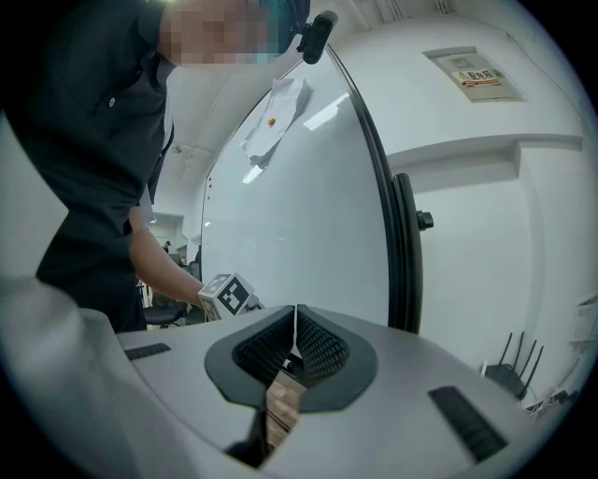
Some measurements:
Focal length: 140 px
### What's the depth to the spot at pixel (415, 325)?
around 0.120 m

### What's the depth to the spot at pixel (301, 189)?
around 0.269 m

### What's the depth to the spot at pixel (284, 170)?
around 0.305 m

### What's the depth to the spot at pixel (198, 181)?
around 2.841 m

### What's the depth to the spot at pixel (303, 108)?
around 0.276 m

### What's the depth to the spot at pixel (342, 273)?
around 0.206 m

